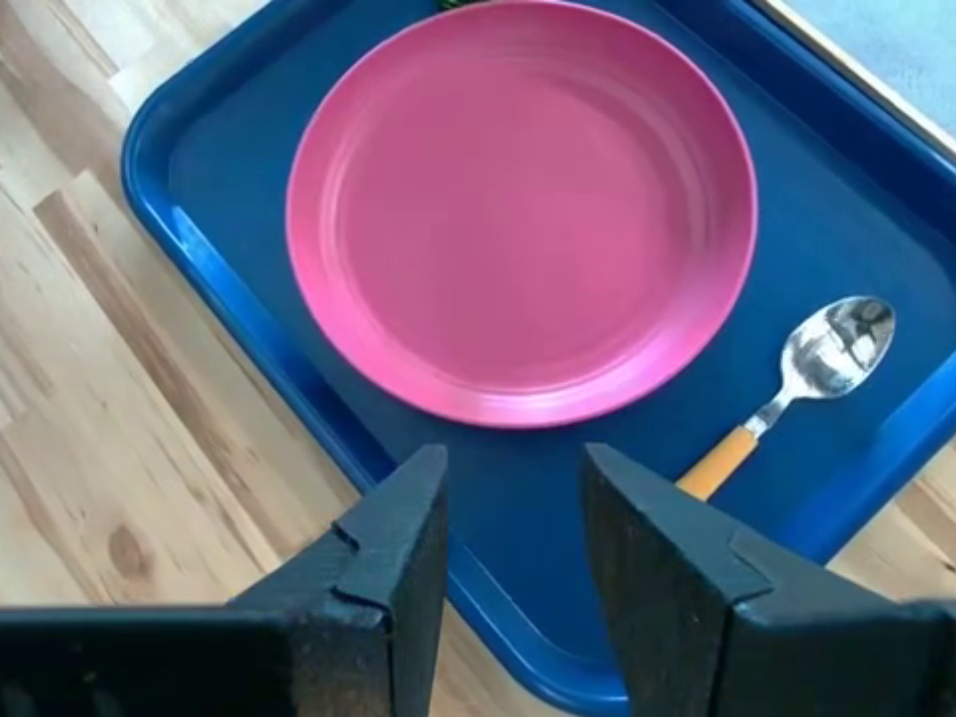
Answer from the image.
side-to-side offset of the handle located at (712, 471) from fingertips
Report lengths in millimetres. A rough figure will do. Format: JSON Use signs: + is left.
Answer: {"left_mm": -118}
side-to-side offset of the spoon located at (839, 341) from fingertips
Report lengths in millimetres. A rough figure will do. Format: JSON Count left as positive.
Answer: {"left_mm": -184}
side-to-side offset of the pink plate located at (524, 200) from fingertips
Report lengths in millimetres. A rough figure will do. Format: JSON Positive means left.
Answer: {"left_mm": -26}
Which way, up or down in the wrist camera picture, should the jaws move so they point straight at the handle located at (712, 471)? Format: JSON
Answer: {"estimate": "down"}
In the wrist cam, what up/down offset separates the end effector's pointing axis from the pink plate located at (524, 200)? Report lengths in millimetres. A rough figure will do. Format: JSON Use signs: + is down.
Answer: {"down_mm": -10}
